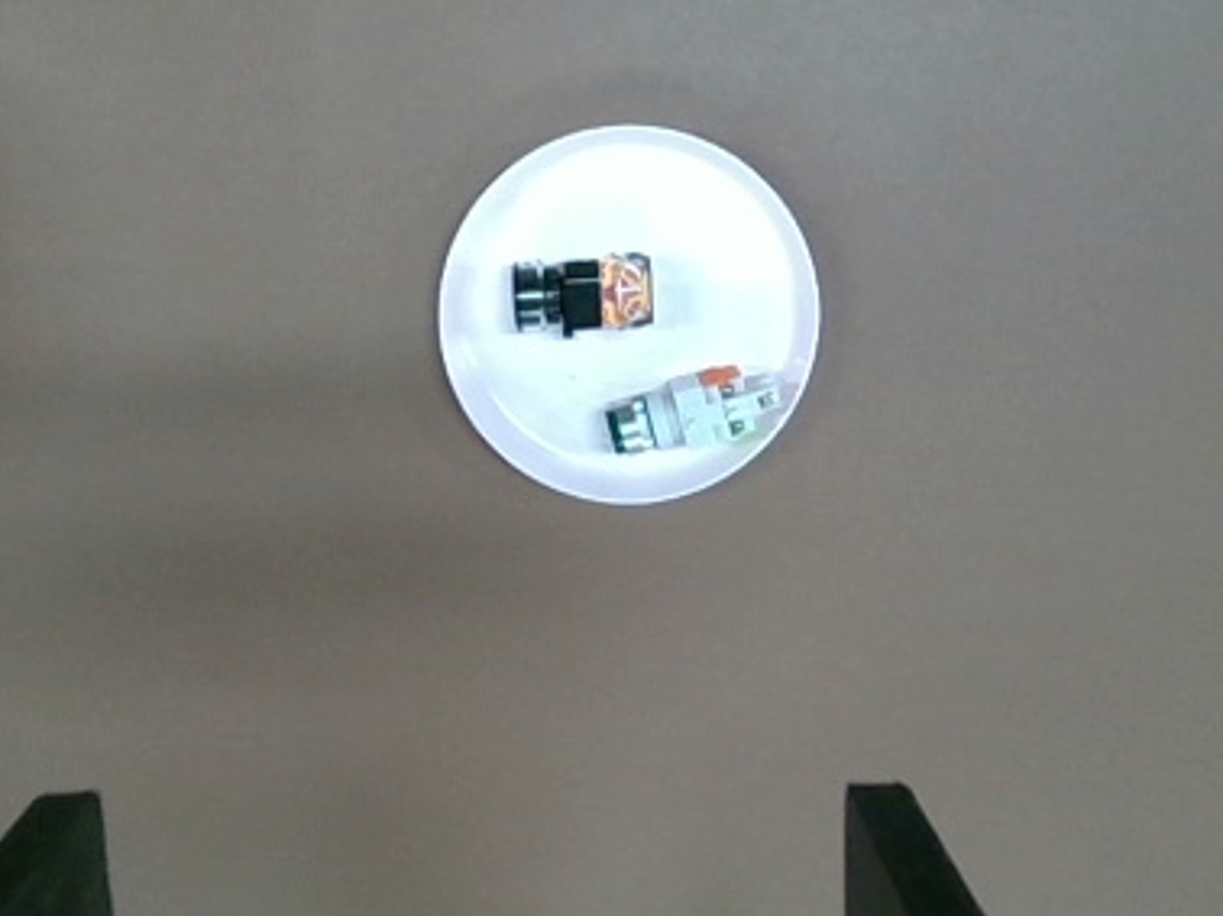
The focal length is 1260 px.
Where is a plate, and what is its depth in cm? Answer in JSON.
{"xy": [635, 189], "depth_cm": 61.4}
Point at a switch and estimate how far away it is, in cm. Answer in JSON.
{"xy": [583, 292], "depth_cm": 61.8}
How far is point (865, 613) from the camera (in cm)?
64.4
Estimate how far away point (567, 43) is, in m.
0.609
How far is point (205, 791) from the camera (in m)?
0.670
